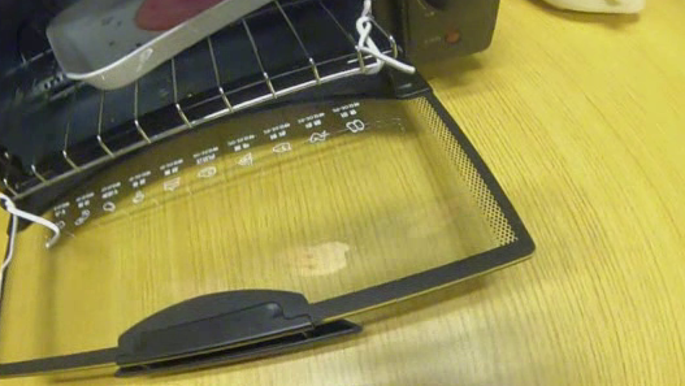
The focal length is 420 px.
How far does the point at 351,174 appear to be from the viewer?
0.23 meters

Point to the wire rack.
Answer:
(204,85)

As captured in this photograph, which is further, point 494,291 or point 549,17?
point 549,17

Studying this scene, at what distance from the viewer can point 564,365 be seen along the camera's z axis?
157mm

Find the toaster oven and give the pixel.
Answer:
[178, 7]

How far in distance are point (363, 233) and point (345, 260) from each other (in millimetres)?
19

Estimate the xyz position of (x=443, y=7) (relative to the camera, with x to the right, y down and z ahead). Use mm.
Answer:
(57, -108, 189)

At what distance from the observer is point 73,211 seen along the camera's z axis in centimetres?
23.4

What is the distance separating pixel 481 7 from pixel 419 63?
6.0 cm

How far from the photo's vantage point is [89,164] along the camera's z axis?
21.4 centimetres

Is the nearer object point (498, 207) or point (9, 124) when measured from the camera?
point (498, 207)

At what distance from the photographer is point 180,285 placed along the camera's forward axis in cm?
20.2

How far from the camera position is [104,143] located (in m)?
0.21

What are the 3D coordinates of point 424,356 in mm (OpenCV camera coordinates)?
(40, 81, 171)

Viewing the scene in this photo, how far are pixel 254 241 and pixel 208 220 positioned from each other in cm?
3.2

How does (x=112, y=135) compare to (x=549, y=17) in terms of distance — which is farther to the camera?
(x=549, y=17)

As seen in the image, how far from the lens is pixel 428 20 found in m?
0.21

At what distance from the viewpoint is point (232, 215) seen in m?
0.22

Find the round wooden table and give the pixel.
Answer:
[633, 215]

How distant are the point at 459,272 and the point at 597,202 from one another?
120mm
